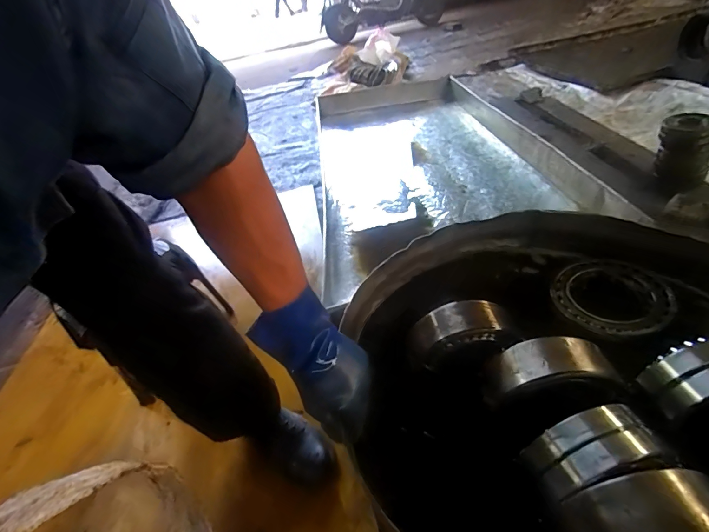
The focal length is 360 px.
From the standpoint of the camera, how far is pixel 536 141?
126.7cm

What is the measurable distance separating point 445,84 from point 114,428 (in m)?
2.179

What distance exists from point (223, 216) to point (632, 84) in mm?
2717

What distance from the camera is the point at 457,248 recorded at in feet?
2.351

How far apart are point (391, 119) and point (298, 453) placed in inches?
69.90

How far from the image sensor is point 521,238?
689 millimetres

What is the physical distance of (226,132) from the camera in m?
0.275

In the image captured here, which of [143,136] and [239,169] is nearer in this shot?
[143,136]

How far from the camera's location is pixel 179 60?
243 millimetres

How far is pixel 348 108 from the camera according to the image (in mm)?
2149

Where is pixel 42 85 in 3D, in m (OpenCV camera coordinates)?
(-0.166, -0.096, 0.192)

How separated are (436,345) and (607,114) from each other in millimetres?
2011

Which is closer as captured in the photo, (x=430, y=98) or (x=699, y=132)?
(x=699, y=132)

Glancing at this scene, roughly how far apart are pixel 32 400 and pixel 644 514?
145.3cm

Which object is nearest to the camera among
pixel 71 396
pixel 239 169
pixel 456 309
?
pixel 239 169

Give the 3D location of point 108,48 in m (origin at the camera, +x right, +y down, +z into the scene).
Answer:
(-0.139, -0.123, 0.205)

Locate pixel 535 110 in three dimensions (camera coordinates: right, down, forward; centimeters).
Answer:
(89.5, -76.9, 179.1)

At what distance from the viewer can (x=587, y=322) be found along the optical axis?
21.79 inches

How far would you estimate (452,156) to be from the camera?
1511mm

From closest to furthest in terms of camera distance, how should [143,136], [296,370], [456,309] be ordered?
[143,136], [296,370], [456,309]

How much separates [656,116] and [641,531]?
2055mm

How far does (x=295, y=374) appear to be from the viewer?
17.69 inches

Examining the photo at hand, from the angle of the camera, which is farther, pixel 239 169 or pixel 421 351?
pixel 421 351
